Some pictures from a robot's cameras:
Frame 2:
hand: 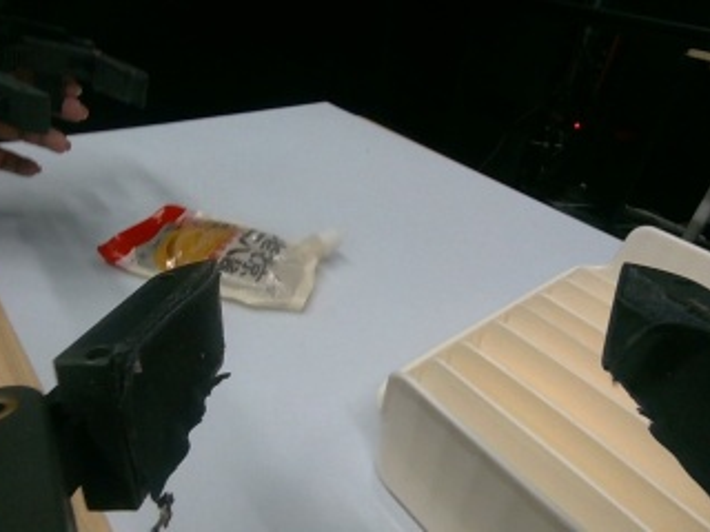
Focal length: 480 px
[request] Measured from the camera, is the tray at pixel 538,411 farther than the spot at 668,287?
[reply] yes
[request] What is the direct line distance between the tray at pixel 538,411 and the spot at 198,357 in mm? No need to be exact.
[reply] 178
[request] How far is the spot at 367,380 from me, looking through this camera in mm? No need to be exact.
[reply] 299
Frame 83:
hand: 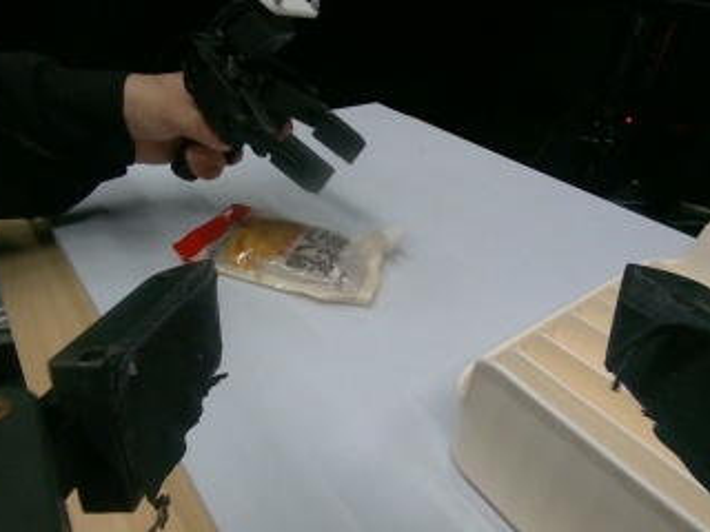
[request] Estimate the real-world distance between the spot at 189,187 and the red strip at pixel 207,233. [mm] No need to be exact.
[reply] 118
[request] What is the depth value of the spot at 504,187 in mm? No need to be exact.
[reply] 542
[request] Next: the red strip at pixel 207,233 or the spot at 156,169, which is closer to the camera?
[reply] red strip at pixel 207,233
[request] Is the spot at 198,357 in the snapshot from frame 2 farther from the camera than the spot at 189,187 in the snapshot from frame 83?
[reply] no
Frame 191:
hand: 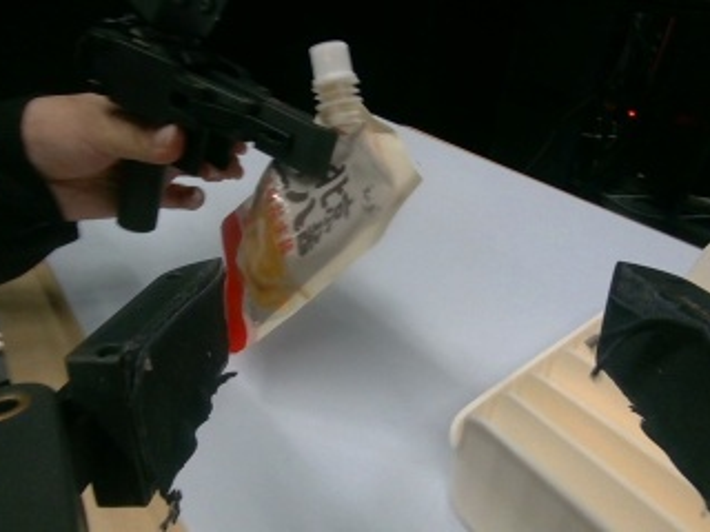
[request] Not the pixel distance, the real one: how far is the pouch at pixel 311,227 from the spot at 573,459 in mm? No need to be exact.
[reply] 155
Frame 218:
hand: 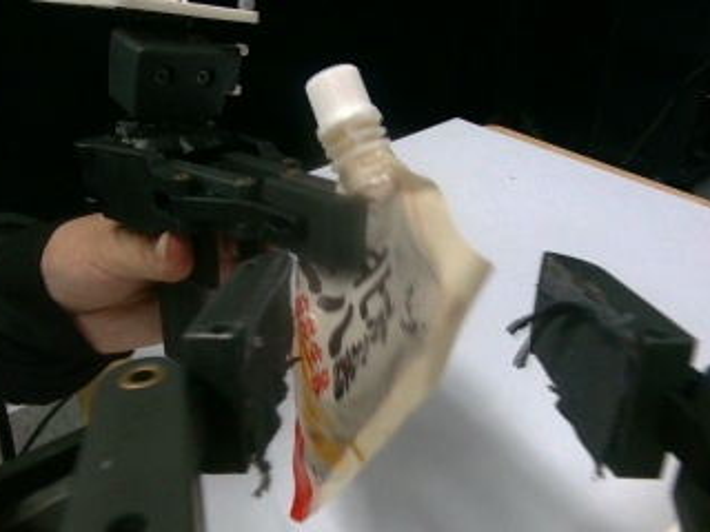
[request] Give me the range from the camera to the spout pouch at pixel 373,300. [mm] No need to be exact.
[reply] 143
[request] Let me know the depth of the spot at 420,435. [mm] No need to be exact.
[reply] 291
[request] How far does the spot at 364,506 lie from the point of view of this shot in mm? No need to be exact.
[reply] 261
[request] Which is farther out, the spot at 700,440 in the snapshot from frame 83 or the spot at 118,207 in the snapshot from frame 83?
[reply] spot at 118,207 in the snapshot from frame 83
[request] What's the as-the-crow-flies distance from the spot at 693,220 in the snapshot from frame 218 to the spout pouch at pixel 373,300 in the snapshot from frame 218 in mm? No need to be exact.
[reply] 418
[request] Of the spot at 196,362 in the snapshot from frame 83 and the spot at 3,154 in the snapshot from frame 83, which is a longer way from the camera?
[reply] spot at 3,154 in the snapshot from frame 83
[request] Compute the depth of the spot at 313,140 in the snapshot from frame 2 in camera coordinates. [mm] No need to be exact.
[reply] 621
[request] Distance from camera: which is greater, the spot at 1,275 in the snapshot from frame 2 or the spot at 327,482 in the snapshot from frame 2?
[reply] spot at 1,275 in the snapshot from frame 2
